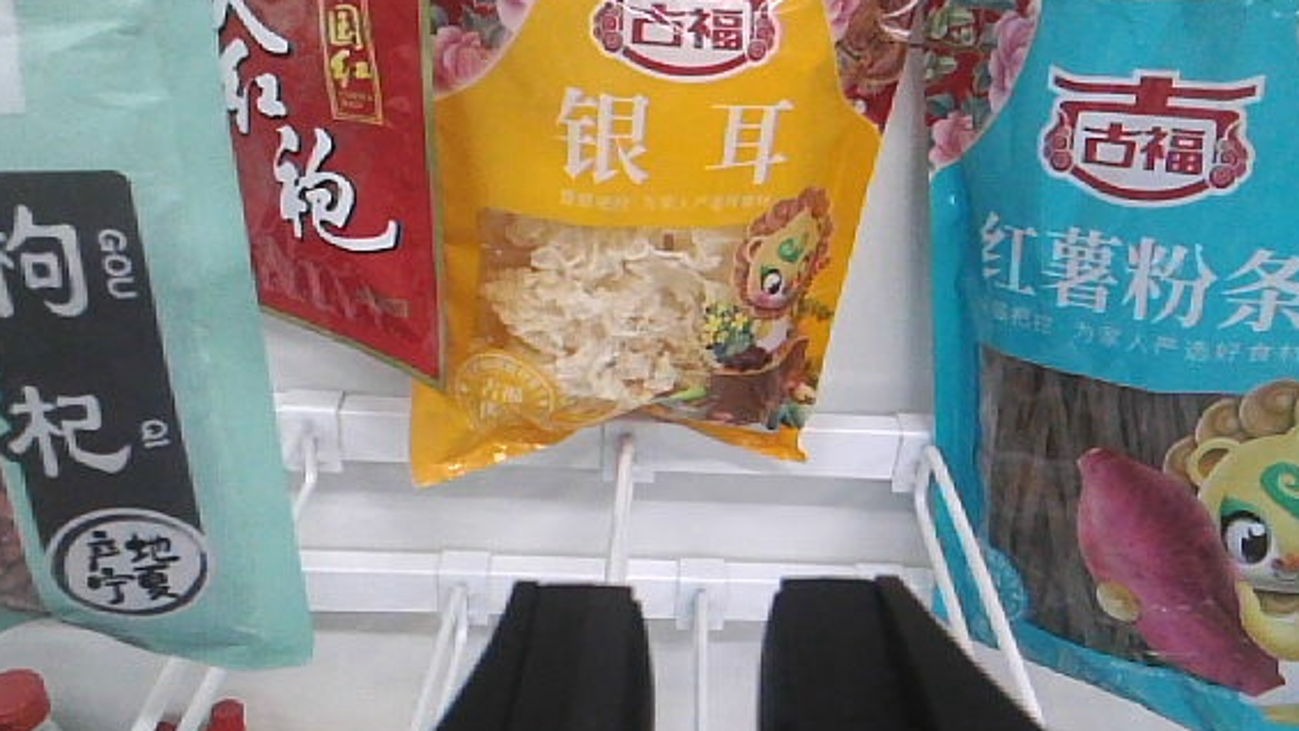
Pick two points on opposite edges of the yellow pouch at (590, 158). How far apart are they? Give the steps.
True size ≈ 16.9 cm
Opposite edges: (439, 148), (868, 179)
Size in pixels = √((868 - 439)² + (179 - 148)²) = 430 px
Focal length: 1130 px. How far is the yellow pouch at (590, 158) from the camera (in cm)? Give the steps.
Depth = focal length × true size / size in pixels = 1130 × 16.9 / 430 = 44.4 cm
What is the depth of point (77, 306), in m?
0.214
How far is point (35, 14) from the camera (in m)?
0.194
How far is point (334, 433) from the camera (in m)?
0.529
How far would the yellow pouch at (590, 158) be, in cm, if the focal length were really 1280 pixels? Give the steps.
Depth = focal length × true size / size in pixels = 1280 × 16.9 / 430 = 50.3 cm
